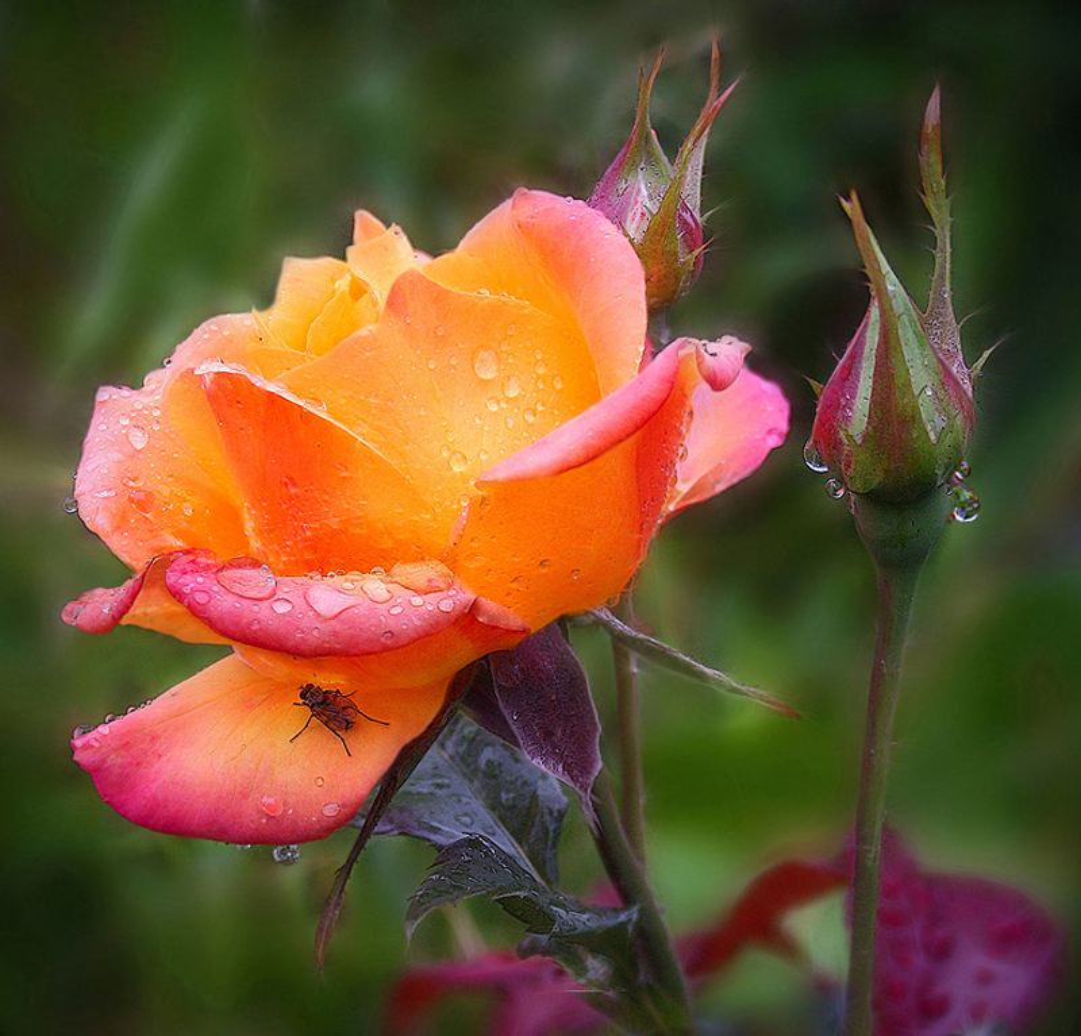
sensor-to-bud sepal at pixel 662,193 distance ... 188 millimetres
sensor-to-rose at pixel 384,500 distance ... 172 millimetres
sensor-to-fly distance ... 171 millimetres
